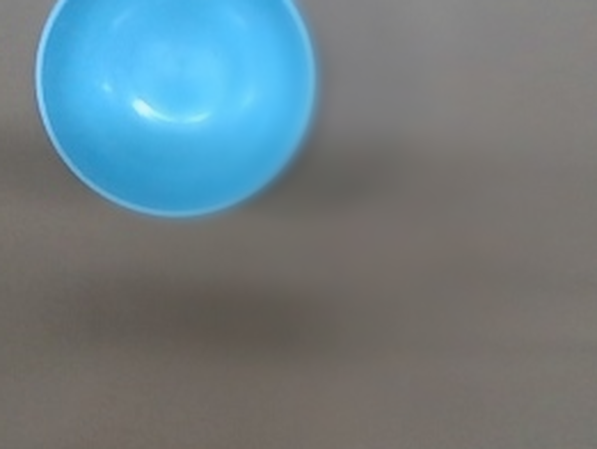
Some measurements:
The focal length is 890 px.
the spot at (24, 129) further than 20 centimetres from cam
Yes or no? yes
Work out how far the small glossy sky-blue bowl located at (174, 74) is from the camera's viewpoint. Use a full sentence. The small glossy sky-blue bowl located at (174, 74) has a depth from the camera of 46.2 centimetres.
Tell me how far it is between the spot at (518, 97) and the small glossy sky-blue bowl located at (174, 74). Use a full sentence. From the spot at (518, 97) to the small glossy sky-blue bowl located at (174, 74) it is 18.4 centimetres.
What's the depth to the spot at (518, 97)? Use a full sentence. The distance from the camera to the spot at (518, 97) comes out to 48.8 centimetres.
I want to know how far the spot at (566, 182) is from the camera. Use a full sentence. Seen from the camera, the spot at (566, 182) lies at a depth of 50.2 centimetres.
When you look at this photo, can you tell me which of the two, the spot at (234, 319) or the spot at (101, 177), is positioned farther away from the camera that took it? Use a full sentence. For the spot at (234, 319) versus the spot at (101, 177), the deeper object is the spot at (234, 319).
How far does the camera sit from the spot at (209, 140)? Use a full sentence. The distance between the lens and the spot at (209, 140) is 46.7 centimetres.
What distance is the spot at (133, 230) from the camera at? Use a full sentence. Looking through the camera, the spot at (133, 230) is about 49.3 centimetres away.
